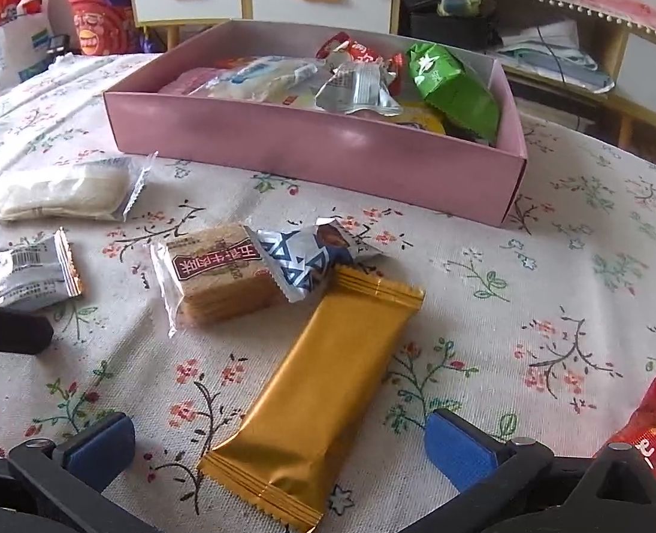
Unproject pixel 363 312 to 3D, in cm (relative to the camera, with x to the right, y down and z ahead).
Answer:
(1.4, 1.8, 17.3)

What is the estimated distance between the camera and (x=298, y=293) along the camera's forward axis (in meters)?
0.174

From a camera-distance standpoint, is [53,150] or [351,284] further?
[53,150]

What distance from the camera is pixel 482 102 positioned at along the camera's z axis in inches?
11.22

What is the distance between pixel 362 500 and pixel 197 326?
0.308 ft

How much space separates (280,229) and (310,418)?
0.364 feet

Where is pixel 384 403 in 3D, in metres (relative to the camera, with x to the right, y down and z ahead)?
(0.021, 0.049, 0.156)

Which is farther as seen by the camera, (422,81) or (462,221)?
(422,81)

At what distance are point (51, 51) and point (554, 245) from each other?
1.802 metres

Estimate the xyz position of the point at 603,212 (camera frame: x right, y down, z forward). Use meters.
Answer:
(0.189, -0.041, 0.263)

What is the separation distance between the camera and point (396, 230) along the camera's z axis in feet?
0.753

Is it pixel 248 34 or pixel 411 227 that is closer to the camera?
pixel 411 227

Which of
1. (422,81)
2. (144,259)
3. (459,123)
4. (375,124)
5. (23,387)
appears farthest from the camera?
(422,81)

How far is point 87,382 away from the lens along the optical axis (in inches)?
5.84

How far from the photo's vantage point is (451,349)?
0.578 ft

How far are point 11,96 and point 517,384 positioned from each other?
1.761 feet

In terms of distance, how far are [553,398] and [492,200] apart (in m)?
0.112

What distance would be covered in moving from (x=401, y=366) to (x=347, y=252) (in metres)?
0.054

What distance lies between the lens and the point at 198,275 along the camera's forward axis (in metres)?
0.168

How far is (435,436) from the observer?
125 mm

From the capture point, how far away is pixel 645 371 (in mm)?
170

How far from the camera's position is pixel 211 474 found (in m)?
0.126

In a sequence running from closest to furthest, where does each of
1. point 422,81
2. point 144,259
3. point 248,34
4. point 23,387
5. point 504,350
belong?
point 23,387 → point 504,350 → point 144,259 → point 422,81 → point 248,34
